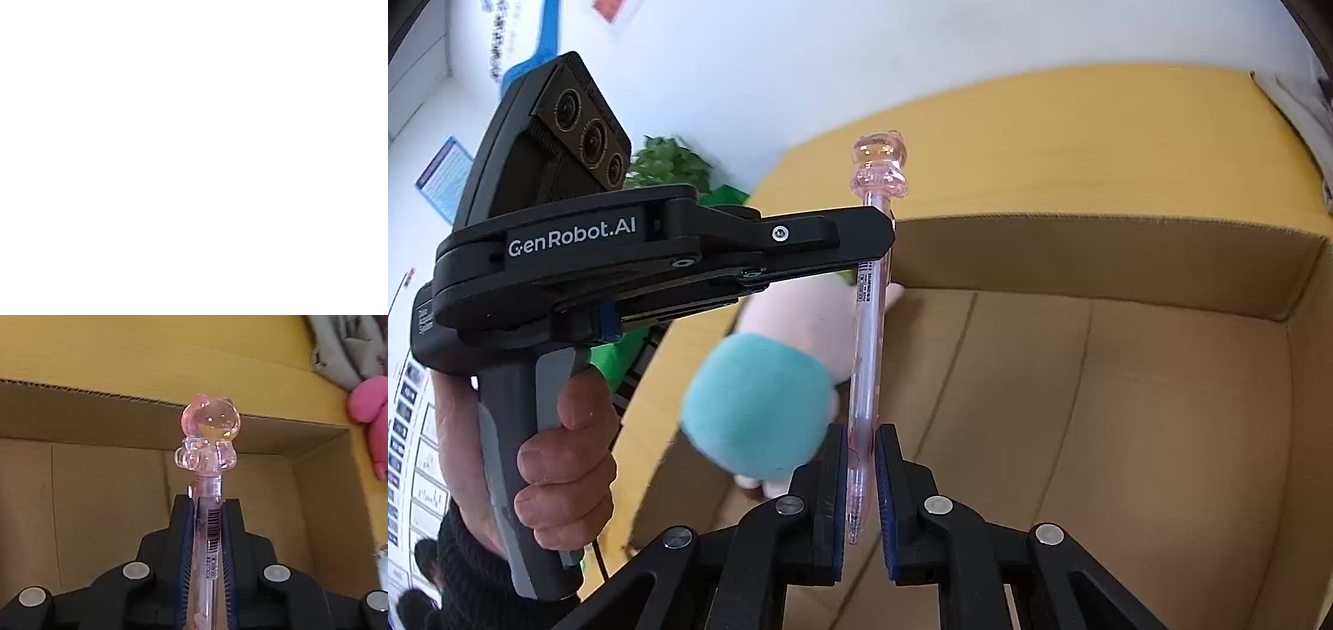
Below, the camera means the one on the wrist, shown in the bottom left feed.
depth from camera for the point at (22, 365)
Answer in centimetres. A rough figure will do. 23 centimetres
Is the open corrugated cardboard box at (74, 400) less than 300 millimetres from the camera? Yep
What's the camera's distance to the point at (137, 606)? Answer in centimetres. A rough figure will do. 8 centimetres
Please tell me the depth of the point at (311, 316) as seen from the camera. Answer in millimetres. 490 millimetres
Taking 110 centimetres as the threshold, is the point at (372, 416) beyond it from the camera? Nope
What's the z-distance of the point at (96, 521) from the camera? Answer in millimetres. 231 millimetres
